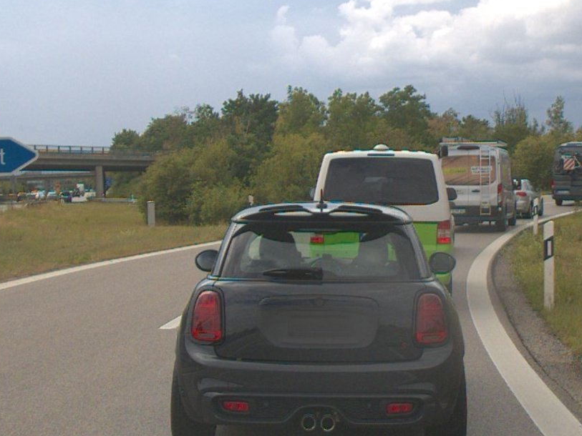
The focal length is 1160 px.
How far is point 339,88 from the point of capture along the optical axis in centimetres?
7497

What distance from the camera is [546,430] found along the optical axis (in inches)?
289

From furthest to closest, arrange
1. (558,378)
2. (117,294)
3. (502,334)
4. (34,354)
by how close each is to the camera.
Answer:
(117,294), (502,334), (34,354), (558,378)

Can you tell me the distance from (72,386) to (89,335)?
302 cm

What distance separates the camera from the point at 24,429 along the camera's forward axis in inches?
293

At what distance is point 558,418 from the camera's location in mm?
7716

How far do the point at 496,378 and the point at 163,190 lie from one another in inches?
2149

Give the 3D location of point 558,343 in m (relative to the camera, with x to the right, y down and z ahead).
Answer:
(2.74, 1.22, 11.81)

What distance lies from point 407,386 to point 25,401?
10.9ft

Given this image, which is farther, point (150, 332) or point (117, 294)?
point (117, 294)

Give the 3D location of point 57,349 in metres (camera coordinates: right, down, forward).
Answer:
(-2.19, 1.18, 10.94)

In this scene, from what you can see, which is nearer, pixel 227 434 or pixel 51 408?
pixel 227 434

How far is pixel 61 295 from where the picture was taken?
1611 cm

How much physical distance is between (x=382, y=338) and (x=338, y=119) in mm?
69051

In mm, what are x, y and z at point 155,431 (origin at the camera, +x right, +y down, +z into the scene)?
(-791, 1192, 6819)

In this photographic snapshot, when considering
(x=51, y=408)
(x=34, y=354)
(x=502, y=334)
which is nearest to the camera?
(x=51, y=408)

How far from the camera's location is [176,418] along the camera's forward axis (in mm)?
7775

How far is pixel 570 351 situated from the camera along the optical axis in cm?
1125

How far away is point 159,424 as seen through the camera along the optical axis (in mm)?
7485

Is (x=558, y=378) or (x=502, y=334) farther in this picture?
(x=502, y=334)

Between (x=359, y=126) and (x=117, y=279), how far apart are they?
59.3m

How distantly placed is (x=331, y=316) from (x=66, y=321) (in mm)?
7296

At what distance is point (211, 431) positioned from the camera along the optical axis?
6381 mm
